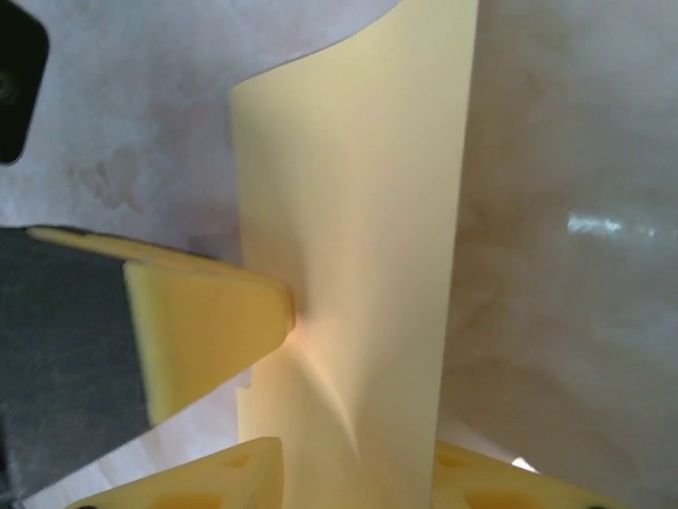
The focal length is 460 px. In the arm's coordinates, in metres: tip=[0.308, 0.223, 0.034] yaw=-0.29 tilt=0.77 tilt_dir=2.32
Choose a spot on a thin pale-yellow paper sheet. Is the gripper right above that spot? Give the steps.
Thin pale-yellow paper sheet: at (350, 129)
Where the gripper would land: (409, 423)
Error right in the picture ~ -0.009 m
Error up in the picture ~ 0.069 m
Picture right, in the arm's axes = (cos(yaw), sin(yaw)) = (cos(-0.29), sin(-0.29)) = (0.958, -0.286)
Picture up, in the arm's axes = (-sin(yaw), cos(yaw)) = (0.286, 0.958)
Move = error right * picture right + error up * picture up = -0.009 * (0.958, -0.286) + 0.069 * (0.286, 0.958) = (0.011, 0.069) m
Goal = tip + move = (0.308, 0.223) + (0.011, 0.069) = (0.319, 0.292) m
Distance to move = sqrt(0.011**2 + 0.069**2) = 0.070 m
Lined up (within 0.02 m)? 0.070 >= 0.02, so no
